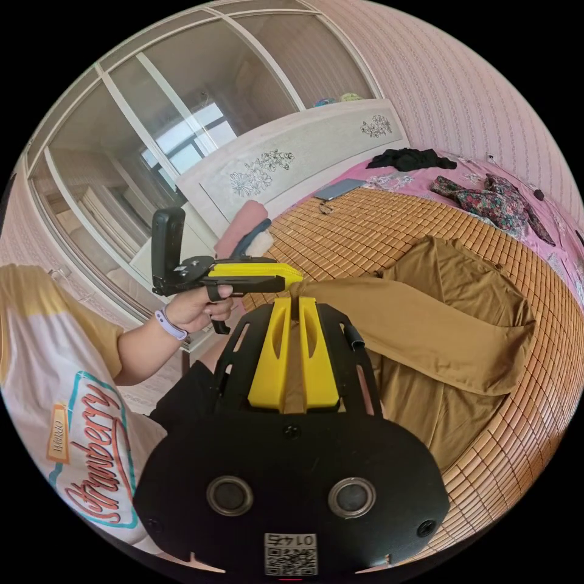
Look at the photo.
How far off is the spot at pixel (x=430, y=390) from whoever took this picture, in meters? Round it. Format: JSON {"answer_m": 0.20}
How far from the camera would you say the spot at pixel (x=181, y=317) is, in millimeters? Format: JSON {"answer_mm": 217}
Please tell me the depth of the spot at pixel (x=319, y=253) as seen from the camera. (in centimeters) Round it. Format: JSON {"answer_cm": 56}
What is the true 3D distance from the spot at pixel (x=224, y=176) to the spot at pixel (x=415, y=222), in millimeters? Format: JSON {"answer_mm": 927}
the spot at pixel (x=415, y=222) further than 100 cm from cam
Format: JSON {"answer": false}
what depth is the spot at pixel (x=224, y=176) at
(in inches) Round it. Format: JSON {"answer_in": 30}
